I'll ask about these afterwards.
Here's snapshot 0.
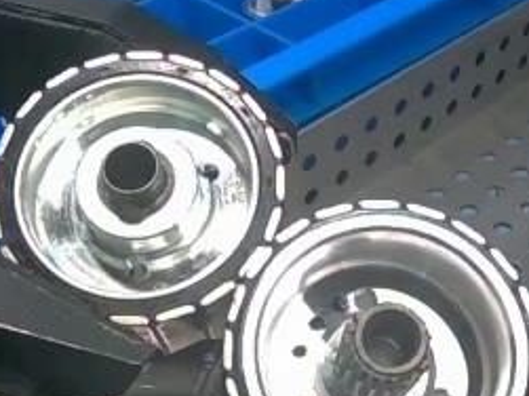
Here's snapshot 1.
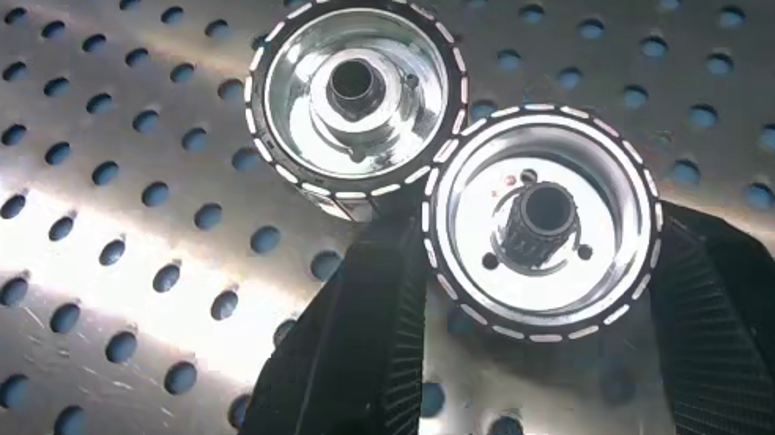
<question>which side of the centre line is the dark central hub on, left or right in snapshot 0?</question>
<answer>left</answer>
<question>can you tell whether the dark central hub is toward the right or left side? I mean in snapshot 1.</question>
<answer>right</answer>
